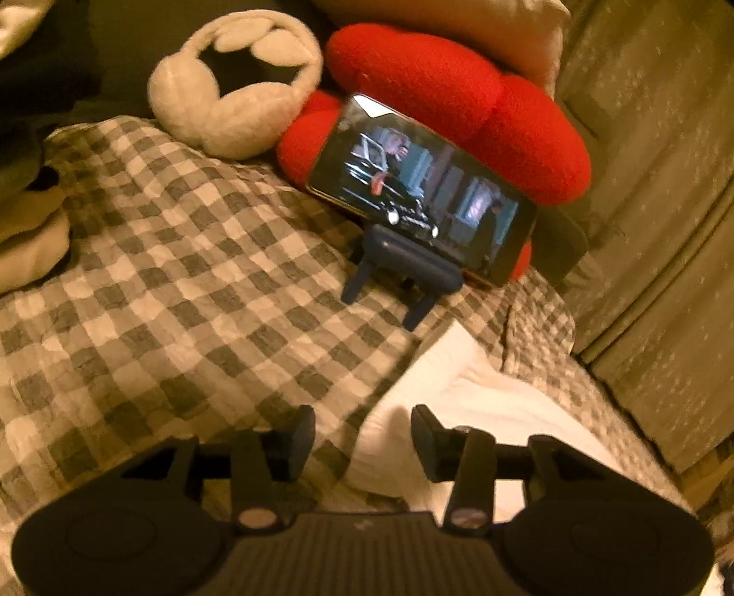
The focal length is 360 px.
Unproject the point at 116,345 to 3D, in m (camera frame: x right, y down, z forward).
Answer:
(-0.113, 0.019, 0.135)

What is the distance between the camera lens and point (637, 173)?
4.257 ft

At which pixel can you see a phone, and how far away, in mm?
(418,191), 228 mm

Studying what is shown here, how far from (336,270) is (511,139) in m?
0.199

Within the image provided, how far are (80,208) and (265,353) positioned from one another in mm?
167

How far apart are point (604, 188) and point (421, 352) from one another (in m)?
1.734

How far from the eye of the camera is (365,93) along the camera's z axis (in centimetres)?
30.6

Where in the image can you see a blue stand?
(412, 258)

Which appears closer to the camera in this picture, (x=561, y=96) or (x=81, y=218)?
(x=81, y=218)

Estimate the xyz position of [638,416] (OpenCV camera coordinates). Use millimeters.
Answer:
(1491, 606, 1484)

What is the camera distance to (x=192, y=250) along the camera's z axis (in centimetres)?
20.6

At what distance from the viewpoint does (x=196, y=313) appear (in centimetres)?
17.2

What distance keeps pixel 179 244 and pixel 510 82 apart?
31.6 centimetres

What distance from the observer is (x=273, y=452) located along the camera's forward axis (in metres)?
0.092

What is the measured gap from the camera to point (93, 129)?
0.743 ft

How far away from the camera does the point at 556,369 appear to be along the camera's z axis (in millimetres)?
348

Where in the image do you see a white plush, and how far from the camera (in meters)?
(236,81), 0.293 meters

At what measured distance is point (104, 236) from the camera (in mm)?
176

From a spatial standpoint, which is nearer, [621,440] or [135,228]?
[135,228]

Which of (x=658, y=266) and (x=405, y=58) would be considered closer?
(x=405, y=58)
